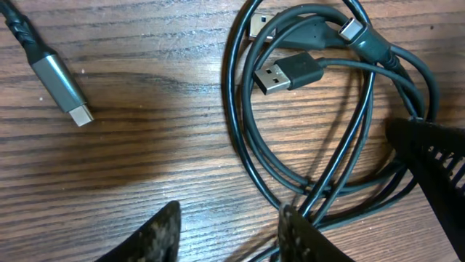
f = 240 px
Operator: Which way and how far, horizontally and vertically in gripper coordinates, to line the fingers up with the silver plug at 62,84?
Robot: left by 6.5cm and up by 4.9cm
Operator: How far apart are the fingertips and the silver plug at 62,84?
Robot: ~8.3cm
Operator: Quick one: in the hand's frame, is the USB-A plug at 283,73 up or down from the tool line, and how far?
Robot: up by 4.9cm
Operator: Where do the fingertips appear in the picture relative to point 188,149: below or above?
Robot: below
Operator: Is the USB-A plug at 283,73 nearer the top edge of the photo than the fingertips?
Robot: yes
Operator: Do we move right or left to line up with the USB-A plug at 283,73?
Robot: right
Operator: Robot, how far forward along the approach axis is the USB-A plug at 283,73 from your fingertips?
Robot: ~3.6cm
